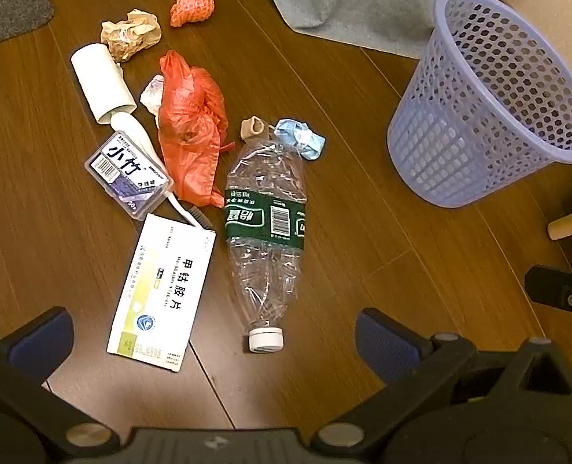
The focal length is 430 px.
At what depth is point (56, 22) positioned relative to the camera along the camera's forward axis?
0.499 metres

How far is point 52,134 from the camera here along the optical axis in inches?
17.27

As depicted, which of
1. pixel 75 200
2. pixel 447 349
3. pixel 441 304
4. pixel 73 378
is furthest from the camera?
pixel 441 304

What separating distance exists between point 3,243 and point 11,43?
29.9cm

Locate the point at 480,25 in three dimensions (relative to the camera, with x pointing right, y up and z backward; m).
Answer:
(0.259, 0.258, -0.473)

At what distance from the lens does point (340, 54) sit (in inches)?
24.21

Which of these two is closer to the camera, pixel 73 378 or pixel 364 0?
pixel 73 378

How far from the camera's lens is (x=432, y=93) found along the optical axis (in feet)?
1.412

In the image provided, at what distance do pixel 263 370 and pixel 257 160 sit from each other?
217 mm

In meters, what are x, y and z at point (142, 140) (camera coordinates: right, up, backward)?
(-0.155, 0.101, -0.450)

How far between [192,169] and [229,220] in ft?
0.208

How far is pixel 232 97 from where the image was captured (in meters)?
0.527

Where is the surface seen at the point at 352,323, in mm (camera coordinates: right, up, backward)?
(73, -98, -459)

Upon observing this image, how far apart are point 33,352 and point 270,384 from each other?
0.341 meters

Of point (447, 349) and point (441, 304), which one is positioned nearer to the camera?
point (447, 349)

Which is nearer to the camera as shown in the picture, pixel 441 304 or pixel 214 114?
pixel 214 114

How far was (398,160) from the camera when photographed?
544 millimetres

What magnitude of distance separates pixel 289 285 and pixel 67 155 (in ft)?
0.927

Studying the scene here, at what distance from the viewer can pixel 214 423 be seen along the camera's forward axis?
38.1 cm

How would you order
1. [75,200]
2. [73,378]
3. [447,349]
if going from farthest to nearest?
[75,200], [73,378], [447,349]

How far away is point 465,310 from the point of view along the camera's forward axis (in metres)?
0.508

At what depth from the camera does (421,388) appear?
7.8 centimetres

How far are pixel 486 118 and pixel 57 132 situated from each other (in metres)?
0.461
